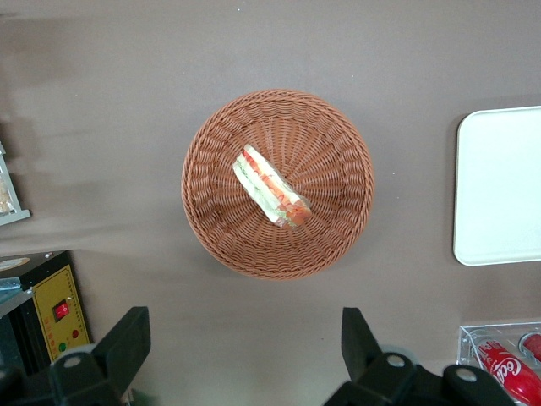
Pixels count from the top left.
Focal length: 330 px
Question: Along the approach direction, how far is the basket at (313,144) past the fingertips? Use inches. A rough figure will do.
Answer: about 15 in

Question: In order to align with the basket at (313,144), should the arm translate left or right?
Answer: right

